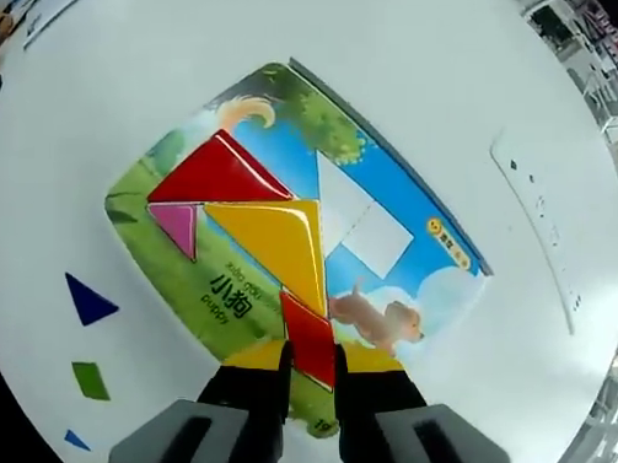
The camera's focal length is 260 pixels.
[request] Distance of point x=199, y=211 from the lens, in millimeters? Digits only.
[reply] 128
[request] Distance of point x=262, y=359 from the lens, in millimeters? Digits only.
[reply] 98
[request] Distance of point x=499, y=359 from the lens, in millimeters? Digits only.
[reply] 168
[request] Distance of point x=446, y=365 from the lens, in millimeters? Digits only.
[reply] 159
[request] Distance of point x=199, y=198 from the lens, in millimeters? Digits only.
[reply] 130
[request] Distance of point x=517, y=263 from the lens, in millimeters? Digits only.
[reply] 181
